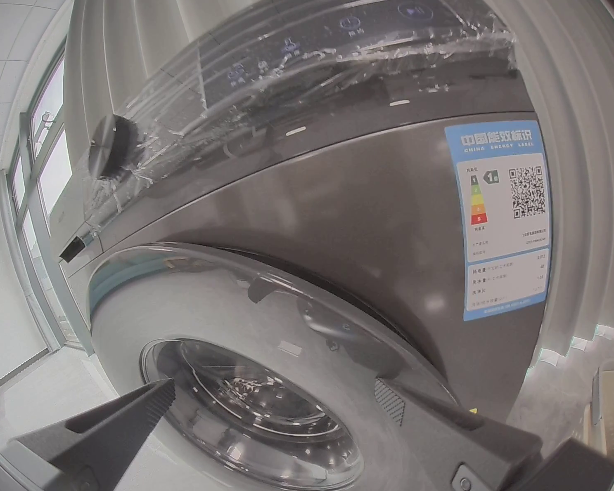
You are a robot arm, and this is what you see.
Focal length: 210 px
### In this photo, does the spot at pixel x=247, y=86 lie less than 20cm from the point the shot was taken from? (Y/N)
Y

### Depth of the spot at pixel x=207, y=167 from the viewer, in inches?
4.8in or so.

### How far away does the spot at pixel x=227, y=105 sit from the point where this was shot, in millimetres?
I'd say 106mm.

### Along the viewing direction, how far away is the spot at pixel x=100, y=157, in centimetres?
The camera is 12.7cm from the spot at pixel x=100, y=157.

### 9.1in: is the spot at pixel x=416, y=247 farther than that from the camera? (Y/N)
N

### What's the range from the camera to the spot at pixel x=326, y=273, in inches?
Depth: 5.0in.

